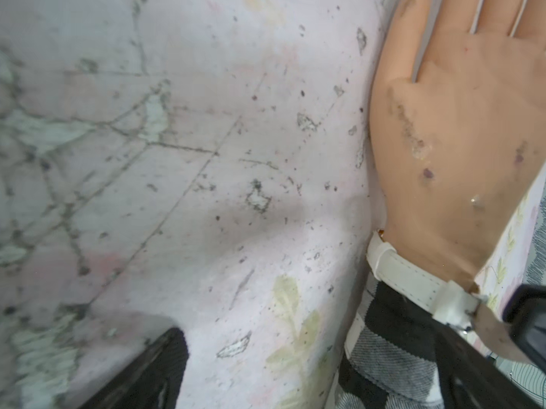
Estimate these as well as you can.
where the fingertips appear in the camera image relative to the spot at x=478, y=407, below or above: above
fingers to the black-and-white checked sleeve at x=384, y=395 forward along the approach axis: 1.4 cm
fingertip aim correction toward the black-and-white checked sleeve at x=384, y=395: right by 3.9 cm, down by 6.1 cm
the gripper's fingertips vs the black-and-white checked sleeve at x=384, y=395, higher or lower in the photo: higher
